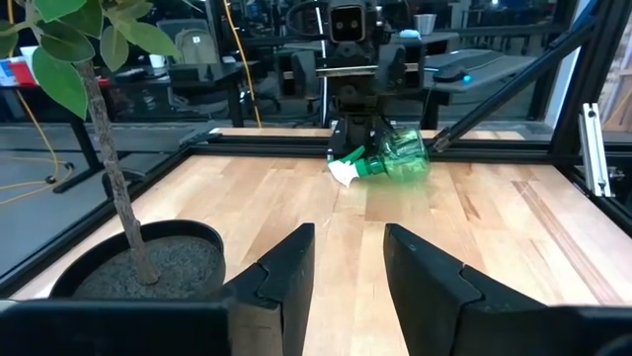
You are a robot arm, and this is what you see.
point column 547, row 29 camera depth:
299.5 cm
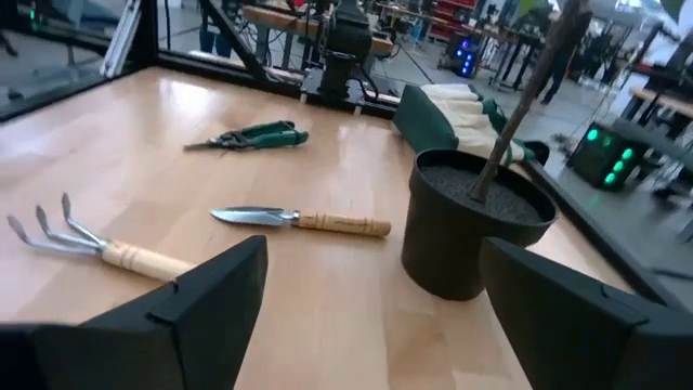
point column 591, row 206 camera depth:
257.2 cm
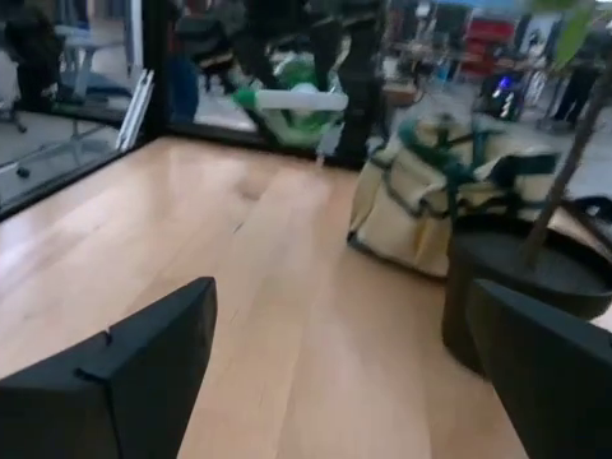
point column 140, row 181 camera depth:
55.0 cm
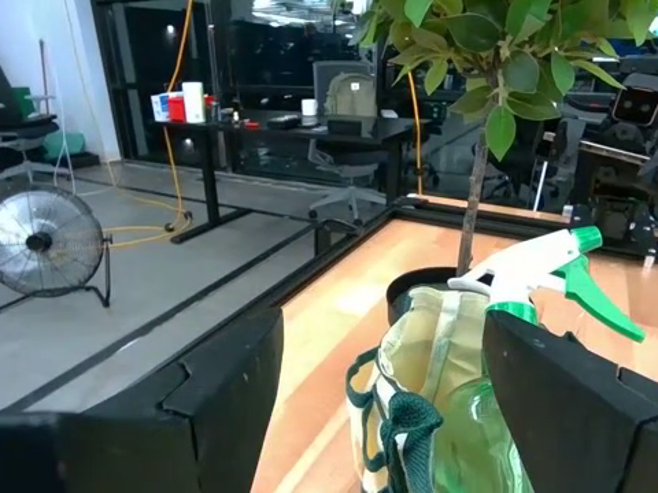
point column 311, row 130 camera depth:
234.8 cm
